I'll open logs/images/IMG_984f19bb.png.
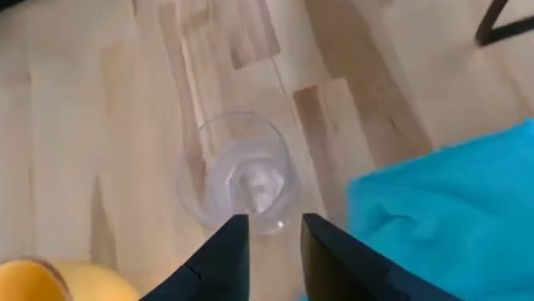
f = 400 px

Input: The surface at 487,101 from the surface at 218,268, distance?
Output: 30 centimetres
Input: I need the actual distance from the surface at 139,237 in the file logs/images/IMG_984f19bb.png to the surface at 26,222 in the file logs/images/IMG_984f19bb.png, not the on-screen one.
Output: 13 centimetres
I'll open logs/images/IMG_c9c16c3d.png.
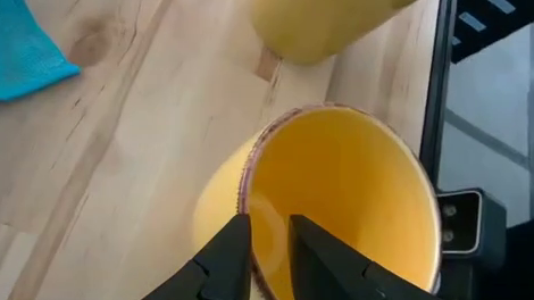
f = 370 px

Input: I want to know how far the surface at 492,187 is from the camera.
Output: 162 centimetres
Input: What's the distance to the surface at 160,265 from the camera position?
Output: 19 centimetres
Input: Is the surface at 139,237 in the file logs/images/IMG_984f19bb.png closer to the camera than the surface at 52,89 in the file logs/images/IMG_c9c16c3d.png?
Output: No
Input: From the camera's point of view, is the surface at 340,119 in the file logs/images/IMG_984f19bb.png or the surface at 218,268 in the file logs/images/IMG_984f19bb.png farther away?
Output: The surface at 340,119 in the file logs/images/IMG_984f19bb.png
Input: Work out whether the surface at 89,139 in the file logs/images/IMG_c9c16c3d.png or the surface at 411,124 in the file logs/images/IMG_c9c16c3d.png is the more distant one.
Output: The surface at 411,124 in the file logs/images/IMG_c9c16c3d.png
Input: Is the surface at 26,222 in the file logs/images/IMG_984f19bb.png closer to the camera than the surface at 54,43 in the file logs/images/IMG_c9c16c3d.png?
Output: No
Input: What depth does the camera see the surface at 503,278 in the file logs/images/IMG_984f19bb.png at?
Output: 25 centimetres
